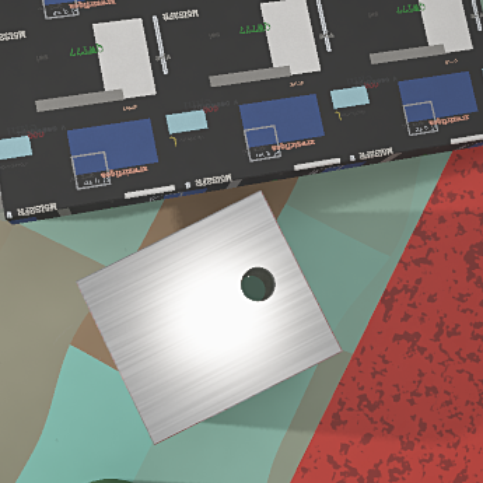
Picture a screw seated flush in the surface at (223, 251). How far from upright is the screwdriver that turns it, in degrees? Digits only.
0
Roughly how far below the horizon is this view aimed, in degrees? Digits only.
83
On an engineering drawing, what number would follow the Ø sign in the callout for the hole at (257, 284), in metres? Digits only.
0.013
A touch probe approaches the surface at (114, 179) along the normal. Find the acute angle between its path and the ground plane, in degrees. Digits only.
81
